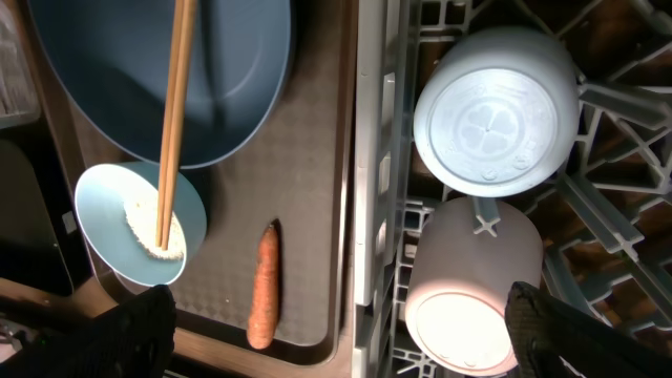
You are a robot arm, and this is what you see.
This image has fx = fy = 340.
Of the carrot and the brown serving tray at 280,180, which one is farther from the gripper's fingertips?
The carrot.
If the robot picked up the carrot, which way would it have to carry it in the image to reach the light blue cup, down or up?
Up.
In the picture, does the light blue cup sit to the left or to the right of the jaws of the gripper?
Left.
